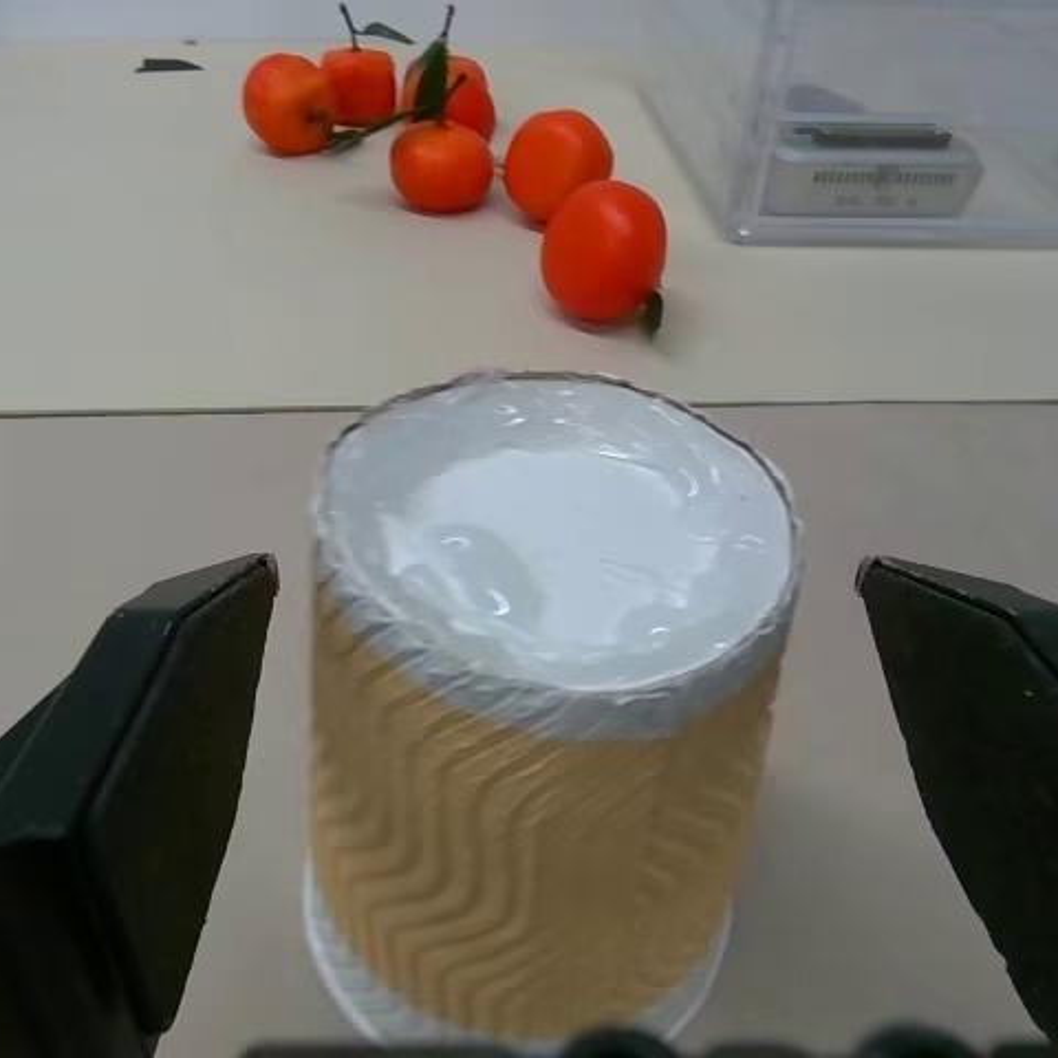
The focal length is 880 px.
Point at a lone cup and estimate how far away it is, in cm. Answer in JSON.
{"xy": [549, 686], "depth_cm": 7.9}
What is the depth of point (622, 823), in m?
0.089
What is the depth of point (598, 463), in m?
0.104
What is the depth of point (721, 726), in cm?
8.8
